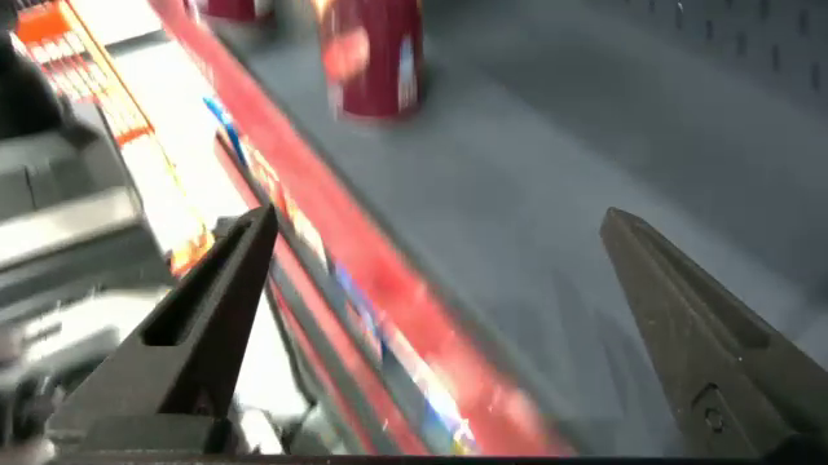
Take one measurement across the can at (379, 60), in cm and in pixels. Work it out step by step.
Actual size ≈ 6.3 cm
Endpoints: (322, 60), (423, 60)
Size in pixels = 423 − 322 = 101 px
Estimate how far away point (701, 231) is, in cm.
22.8
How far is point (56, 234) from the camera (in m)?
0.383
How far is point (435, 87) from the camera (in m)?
0.304
